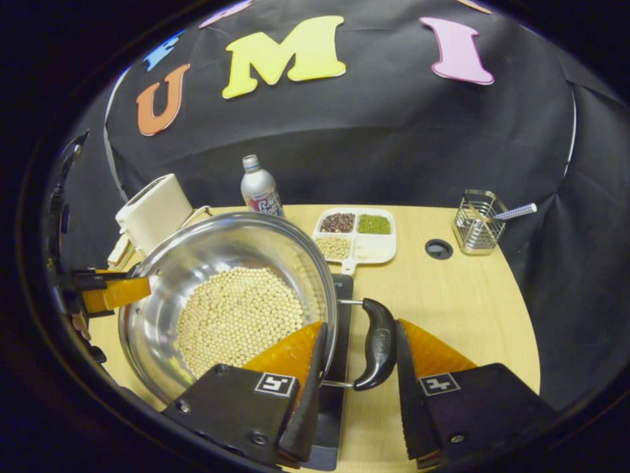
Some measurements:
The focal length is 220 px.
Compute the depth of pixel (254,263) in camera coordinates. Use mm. Approximately 267 millimetres.
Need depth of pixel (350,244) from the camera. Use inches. Approximately 15 inches.
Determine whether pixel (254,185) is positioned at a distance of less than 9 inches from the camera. No.
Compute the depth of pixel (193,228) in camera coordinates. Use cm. Approximately 25 centimetres.
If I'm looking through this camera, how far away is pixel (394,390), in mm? Approximately 172 millimetres.
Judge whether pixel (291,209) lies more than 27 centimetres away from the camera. Yes.
